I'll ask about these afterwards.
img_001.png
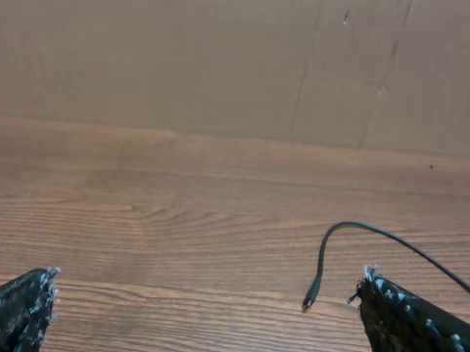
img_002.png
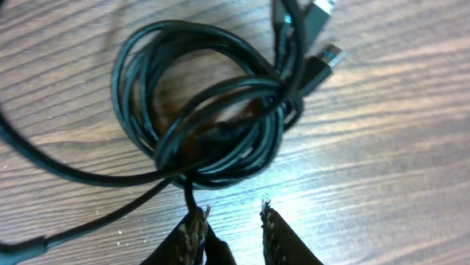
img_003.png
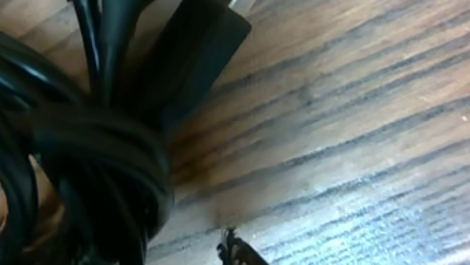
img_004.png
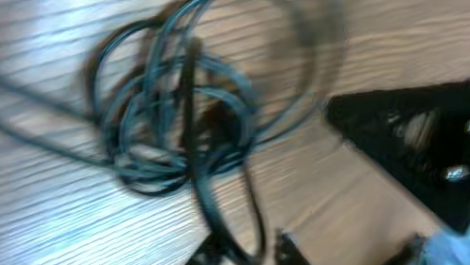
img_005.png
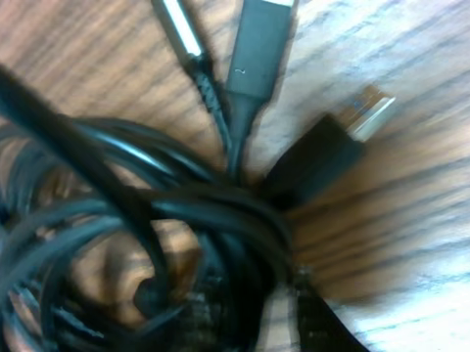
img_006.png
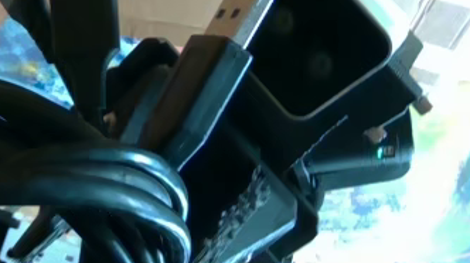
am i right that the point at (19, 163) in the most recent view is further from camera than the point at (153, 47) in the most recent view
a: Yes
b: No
b
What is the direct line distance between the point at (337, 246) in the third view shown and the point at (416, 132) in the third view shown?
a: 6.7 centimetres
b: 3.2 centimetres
b
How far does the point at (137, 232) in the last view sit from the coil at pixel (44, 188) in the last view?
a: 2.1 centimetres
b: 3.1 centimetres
a
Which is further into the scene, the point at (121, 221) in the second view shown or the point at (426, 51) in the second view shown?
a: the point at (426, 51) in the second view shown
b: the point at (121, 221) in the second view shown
b
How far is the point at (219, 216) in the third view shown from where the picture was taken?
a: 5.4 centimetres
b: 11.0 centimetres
b
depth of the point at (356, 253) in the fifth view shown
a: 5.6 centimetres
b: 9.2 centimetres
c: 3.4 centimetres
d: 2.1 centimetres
b
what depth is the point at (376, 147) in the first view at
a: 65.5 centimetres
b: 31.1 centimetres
a
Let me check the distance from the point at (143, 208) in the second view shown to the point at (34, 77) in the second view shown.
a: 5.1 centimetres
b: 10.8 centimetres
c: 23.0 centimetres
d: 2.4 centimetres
b
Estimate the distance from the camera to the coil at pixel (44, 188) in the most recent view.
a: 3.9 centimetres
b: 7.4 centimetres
b
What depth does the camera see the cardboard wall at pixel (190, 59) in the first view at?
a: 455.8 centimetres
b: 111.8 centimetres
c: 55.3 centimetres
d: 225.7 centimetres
c
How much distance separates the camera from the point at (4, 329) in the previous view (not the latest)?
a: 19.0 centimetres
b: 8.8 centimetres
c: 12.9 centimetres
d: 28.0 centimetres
c
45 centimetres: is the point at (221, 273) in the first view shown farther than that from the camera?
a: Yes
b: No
b
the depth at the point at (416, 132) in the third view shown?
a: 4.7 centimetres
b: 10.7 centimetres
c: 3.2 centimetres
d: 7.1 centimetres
b
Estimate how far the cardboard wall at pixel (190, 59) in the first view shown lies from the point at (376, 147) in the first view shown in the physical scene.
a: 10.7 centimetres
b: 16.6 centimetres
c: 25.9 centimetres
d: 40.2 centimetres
d
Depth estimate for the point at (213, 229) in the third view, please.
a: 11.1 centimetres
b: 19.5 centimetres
a
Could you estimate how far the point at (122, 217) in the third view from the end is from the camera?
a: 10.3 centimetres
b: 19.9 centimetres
b
